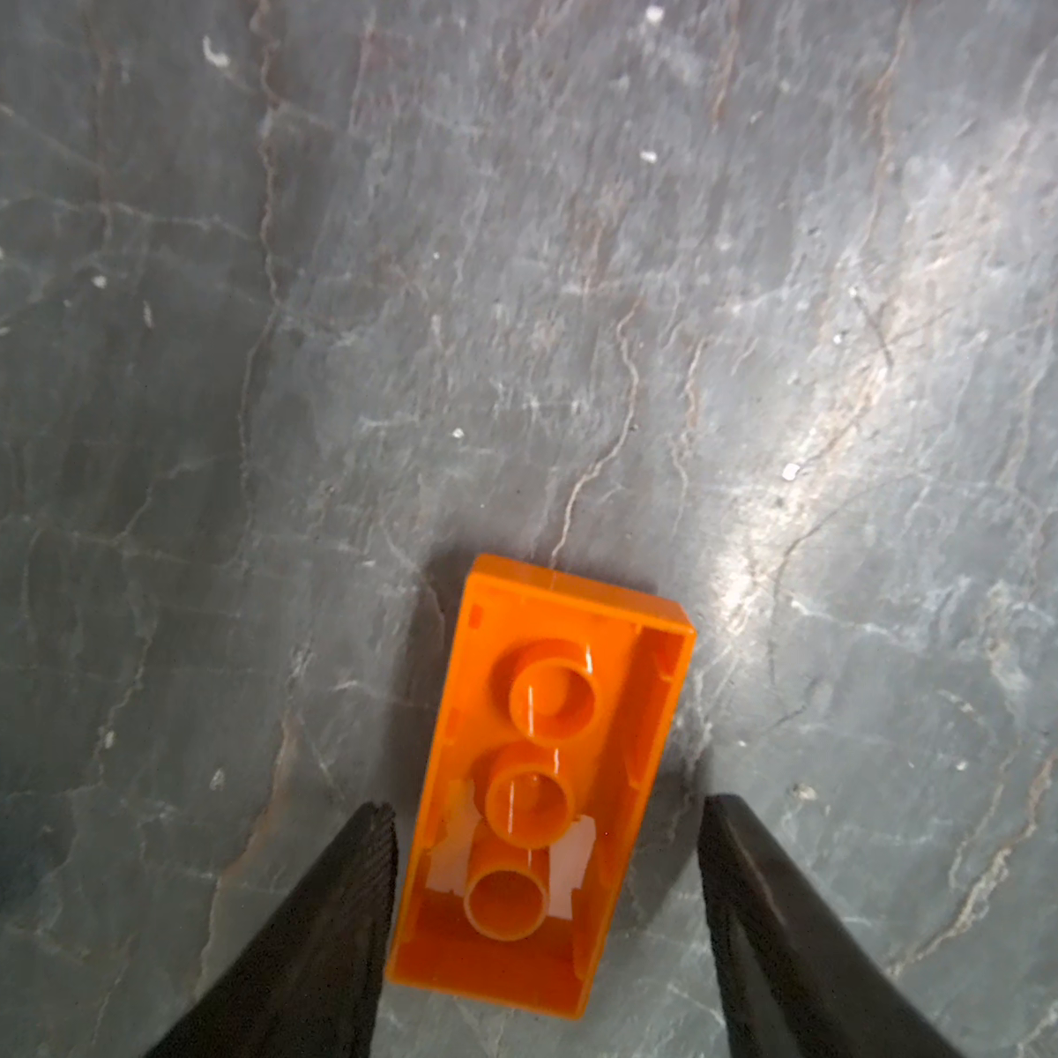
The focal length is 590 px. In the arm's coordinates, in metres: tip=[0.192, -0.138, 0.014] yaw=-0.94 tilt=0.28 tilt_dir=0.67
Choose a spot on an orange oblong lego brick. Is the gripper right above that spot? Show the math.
Orange oblong lego brick: at (541, 780)
Going straight down, the gripper lands at: (550, 841)
Offset right in the image ≈ -0.001 m
Offset up in the image ≈ 0.014 m
Image right, in the arm's axes = (cos(yaw), sin(yaw)) = (cos(-0.94), sin(-0.94)) = (0.590, -0.808)
Image up, in the arm's axes = (-sin(yaw), cos(yaw)) = (0.808, 0.590)
Move = offset right · image right + offset up · image up = -0.001 · (0.590, -0.808) + 0.014 · (0.808, 0.590) = (0.011, 0.009) m
New position = tip + move = (0.192, -0.138) + (0.011, 0.009) = (0.203, -0.129) m
Distance to move = √(0.011² + 0.009²) = 0.014 m
Lined up (within 0.02 m)? 0.014 < 0.02, so yes
